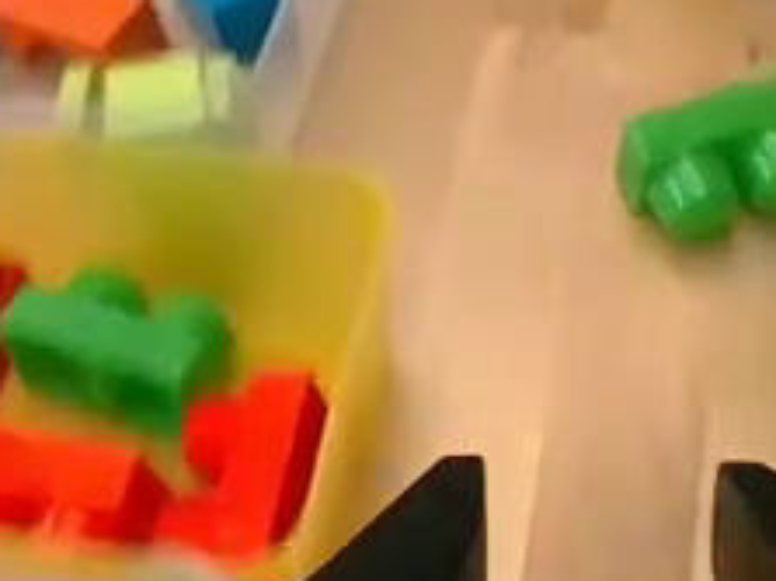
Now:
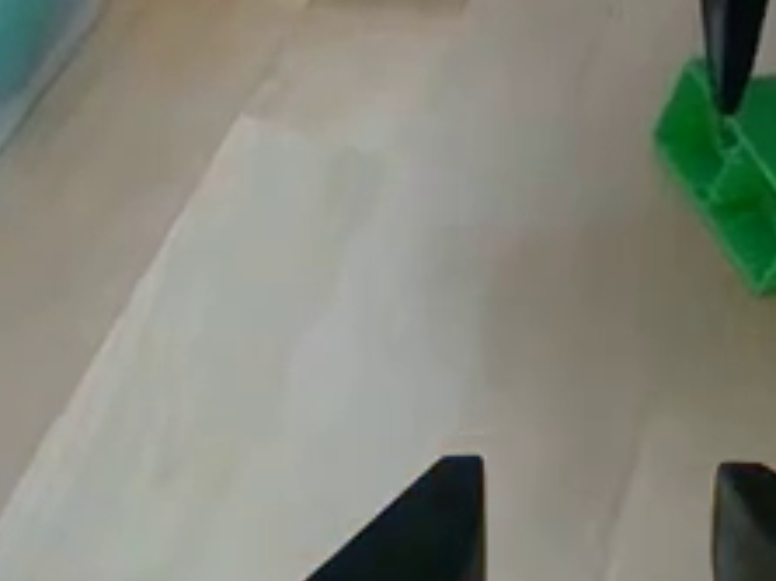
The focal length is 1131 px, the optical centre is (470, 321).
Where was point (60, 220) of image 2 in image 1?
out of view
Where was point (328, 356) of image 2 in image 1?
out of view
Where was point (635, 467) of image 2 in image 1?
out of view
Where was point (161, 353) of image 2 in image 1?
out of view
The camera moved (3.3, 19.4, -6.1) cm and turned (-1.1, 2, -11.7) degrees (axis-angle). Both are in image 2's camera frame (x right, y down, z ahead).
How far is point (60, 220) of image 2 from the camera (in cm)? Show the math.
Match in image 1: out of view, so can't triangulate
Estimated depth: about 31.2 cm
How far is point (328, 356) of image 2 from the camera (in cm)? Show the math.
Match in image 1: out of view, so can't triangulate
Estimated depth: about 29.7 cm
